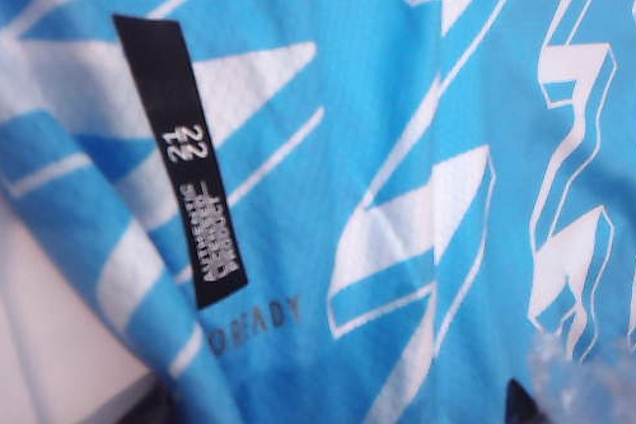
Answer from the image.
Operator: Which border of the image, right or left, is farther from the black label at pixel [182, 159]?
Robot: Right
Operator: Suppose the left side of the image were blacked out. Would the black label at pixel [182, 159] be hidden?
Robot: Yes
